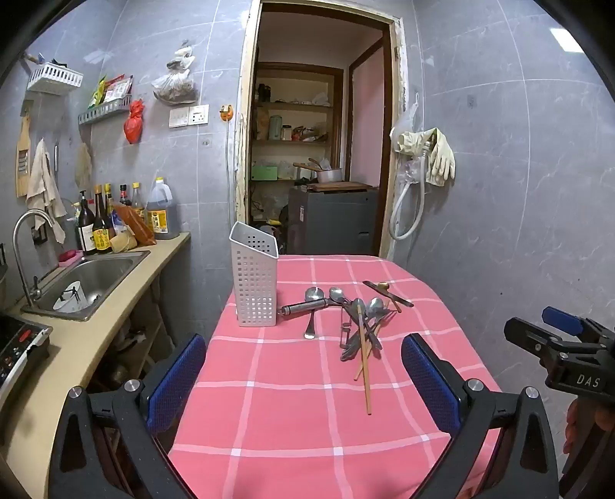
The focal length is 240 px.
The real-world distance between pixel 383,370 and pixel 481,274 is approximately 64.9cm.
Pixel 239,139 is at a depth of 83.9cm.
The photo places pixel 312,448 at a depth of 19.8cm.
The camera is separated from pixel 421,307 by 46.7cm.
